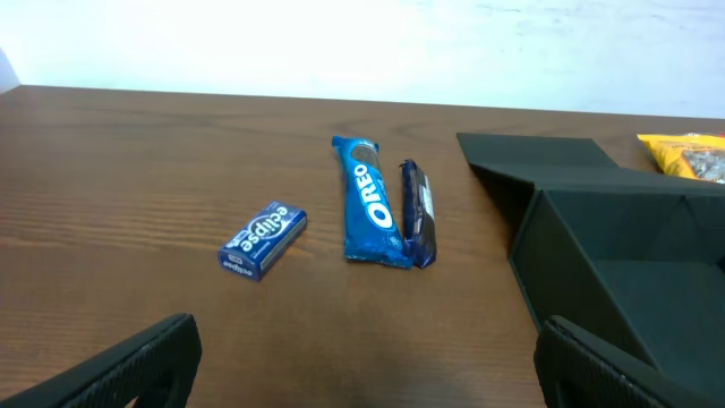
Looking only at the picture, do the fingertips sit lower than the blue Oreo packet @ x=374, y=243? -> yep
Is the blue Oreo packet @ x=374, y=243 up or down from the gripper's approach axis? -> down
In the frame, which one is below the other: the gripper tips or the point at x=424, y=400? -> the point at x=424, y=400
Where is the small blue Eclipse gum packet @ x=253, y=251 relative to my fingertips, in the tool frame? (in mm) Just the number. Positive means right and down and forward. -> [-90, 91, 177]
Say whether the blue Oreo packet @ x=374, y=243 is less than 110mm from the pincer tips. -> nope
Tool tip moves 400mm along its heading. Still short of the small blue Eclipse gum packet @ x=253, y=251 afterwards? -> nope
